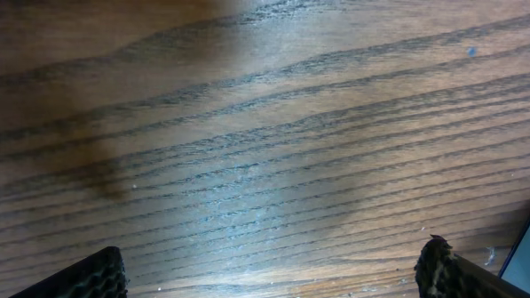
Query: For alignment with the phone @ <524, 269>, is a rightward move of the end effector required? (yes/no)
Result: Yes.
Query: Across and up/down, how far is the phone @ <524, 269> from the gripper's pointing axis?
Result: 0.156 meters to the right, 0.061 meters down.
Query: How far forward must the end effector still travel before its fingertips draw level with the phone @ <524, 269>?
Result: 0.054 meters.
